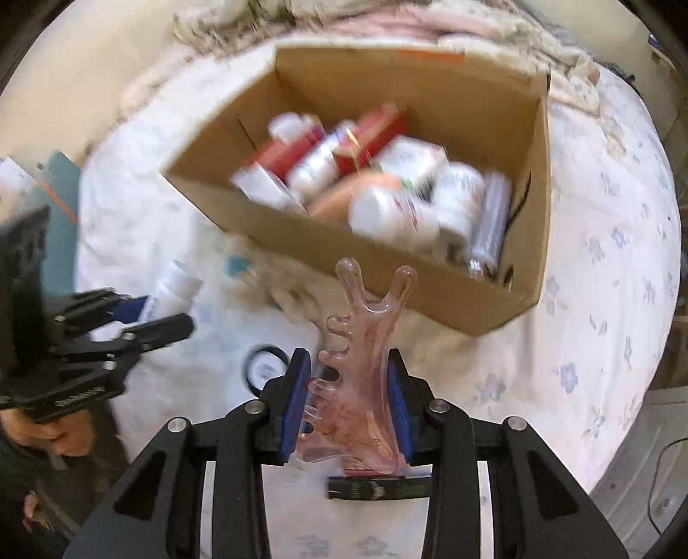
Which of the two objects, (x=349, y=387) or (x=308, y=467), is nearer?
(x=349, y=387)

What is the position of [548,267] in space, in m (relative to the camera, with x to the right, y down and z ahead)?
(0.167, -0.017, 0.166)

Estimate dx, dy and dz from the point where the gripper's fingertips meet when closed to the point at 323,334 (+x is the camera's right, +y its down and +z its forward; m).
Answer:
(-0.014, -0.002, 0.064)

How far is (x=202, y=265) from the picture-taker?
0.824ft

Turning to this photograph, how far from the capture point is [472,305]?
0.410ft

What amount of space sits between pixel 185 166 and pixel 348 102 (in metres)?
0.17

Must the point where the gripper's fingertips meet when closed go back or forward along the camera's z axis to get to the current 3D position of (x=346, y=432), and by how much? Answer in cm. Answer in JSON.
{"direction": "back", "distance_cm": 2.6}

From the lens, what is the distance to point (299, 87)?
0.703 feet

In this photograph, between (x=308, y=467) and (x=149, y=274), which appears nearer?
(x=308, y=467)

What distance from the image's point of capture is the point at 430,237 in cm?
15.4

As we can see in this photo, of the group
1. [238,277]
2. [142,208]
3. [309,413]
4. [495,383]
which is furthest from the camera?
[142,208]

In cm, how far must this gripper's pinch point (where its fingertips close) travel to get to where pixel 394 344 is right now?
6.2

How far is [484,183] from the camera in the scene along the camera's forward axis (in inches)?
7.03

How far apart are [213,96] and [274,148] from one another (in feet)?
1.40

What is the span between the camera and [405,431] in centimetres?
6.8

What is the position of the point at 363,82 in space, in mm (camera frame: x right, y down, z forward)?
(20, -187, 187)

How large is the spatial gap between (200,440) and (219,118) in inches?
10.38

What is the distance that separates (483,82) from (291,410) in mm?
243

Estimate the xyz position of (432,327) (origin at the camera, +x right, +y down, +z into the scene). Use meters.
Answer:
(0.064, 0.028, 0.178)

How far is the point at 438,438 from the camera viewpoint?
63mm

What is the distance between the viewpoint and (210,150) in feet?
0.68

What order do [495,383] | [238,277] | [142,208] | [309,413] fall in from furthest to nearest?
[142,208], [238,277], [495,383], [309,413]

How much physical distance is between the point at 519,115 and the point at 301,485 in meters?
0.34

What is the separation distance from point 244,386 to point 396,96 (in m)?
0.28

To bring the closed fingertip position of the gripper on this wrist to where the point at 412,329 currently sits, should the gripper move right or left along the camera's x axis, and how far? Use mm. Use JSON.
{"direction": "right", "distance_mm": 49}

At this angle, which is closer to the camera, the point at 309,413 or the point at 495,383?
the point at 309,413

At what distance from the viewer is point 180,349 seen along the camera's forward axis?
8.80 inches
